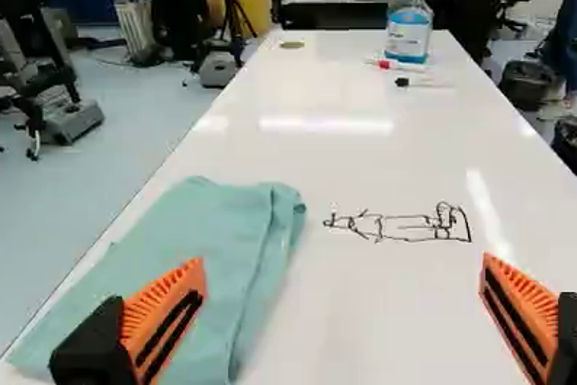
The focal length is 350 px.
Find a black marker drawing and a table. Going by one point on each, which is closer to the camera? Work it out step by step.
Black marker drawing: pixel (401, 224), depth: about 38.4 cm
Table: pixel (353, 148), depth: about 52.1 cm
Depths: 38.4 < 52.1
Closer: black marker drawing
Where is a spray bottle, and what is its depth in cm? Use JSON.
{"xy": [412, 25], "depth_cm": 79.5}
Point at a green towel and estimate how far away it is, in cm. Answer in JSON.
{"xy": [210, 247], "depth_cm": 32.6}
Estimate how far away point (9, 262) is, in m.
1.366
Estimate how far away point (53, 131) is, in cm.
205.8
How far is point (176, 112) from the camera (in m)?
2.486
